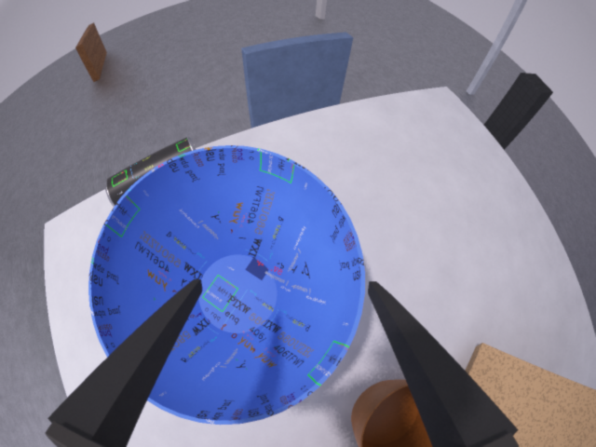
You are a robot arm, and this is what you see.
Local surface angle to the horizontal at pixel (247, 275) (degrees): 0
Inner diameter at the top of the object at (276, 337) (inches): 8
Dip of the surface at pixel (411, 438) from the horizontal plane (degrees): 81
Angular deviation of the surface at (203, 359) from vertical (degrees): 35
